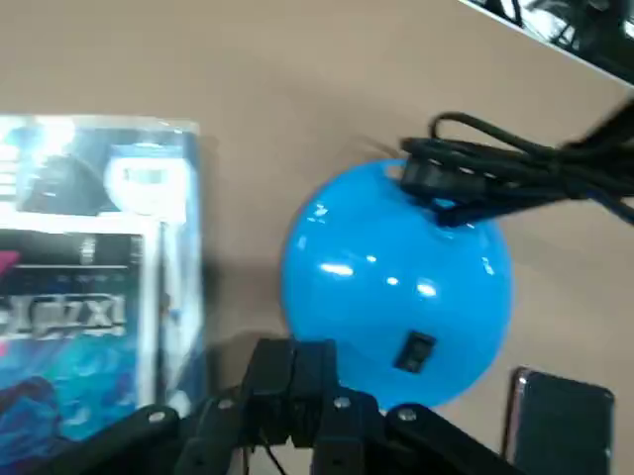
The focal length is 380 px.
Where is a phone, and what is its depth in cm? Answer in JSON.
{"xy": [559, 427], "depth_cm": 22.9}
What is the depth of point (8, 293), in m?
0.147
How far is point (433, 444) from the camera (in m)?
0.086
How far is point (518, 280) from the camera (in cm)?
24.1
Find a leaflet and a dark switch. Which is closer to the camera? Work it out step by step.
Leaflet: at (79, 335), depth ≈ 15.8 cm
Dark switch: at (414, 351), depth ≈ 17.9 cm
Compare the depths: 15.8 < 17.9
Closer: leaflet
